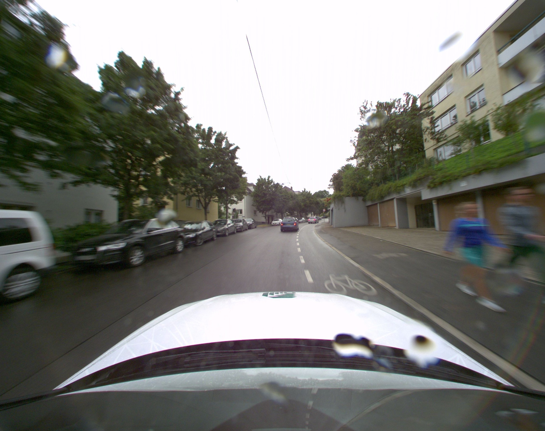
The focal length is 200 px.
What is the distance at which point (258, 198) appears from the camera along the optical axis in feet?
137

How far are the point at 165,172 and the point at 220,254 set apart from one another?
8.06m

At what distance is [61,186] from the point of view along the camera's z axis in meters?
8.87

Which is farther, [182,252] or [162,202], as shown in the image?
[162,202]

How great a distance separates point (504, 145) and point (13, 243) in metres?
18.7

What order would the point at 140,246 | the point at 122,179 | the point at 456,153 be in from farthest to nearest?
the point at 456,153, the point at 122,179, the point at 140,246

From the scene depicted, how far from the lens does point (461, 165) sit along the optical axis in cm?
1214

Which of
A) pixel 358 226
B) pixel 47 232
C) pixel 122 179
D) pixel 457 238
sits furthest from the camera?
pixel 358 226

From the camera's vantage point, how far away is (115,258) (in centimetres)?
605

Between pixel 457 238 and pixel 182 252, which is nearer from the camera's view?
pixel 457 238

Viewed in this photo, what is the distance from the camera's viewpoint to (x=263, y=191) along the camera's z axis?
4145cm

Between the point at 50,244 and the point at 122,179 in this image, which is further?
the point at 122,179

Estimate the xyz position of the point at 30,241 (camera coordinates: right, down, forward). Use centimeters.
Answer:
(-521, 57, 432)

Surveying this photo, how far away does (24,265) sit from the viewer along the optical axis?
4.30m

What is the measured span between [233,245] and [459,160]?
15.2m

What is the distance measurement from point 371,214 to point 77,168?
22844 millimetres

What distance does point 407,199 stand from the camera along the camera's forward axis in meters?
17.0

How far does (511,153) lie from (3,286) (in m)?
16.6

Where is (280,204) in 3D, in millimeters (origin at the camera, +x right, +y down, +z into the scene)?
(978, -2331, 51484)

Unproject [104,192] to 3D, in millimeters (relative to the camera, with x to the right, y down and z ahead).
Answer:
(-11027, -1362, 13117)

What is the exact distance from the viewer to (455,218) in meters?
3.64

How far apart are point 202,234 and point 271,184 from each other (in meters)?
34.1

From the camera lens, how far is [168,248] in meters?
8.55
